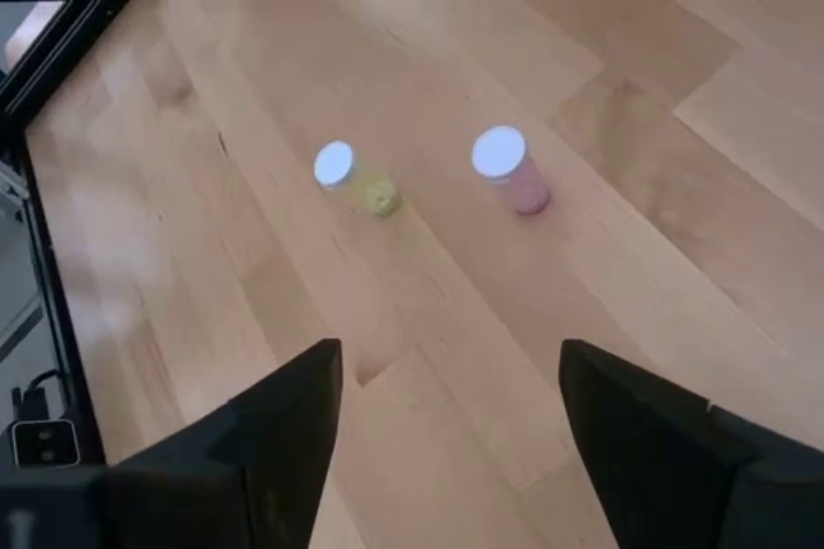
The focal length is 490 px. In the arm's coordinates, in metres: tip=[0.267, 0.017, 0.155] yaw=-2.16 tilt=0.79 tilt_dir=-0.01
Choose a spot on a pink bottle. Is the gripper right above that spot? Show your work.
Pink bottle: pixel (511, 168)
Going straight down, the gripper lands at: (587, 388)
Error right in the picture ≈ -0.014 m
Error up in the picture ≈ 0.097 m
Picture right, in the arm's axes = (cos(yaw), sin(yaw)) = (cos(-2.16), sin(-2.16)) = (-0.556, -0.831)
Picture up, in the arm's axes = (-sin(yaw), cos(yaw)) = (0.831, -0.556)
Move = error right * picture right + error up * picture up = -0.014 * (-0.556, -0.831) + 0.097 * (0.831, -0.556) = (0.088, -0.042) m
Goal = tip + move = (0.267, 0.017) + (0.088, -0.042) = (0.355, -0.025) m
Distance to move = sqrt(0.088^2 + (-0.042)^2) = 0.098 m
Lined up (within 0.02 m)? 0.098 >= 0.02, so no
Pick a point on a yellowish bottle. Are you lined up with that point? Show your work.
Yellowish bottle: pixel (354, 177)
Going straight down, the gripper lands at: (587, 388)
Error right in the picture ≈ -0.106 m
Error up in the picture ≈ 0.117 m
Picture right, in the arm's axes = (cos(yaw), sin(yaw)) = (cos(-2.16), sin(-2.16)) = (-0.556, -0.831)
Picture up, in the arm's axes = (-sin(yaw), cos(yaw)) = (0.831, -0.556)
Move = error right * picture right + error up * picture up = -0.106 * (-0.556, -0.831) + 0.117 * (0.831, -0.556) = (0.156, 0.023) m
Goal = tip + move = (0.267, 0.017) + (0.156, 0.023) = (0.423, 0.040) m
Distance to move = sqrt(0.156^2 + 0.023^2) = 0.158 m
Lined up (within 0.02 m)? 0.158 >= 0.02, so no
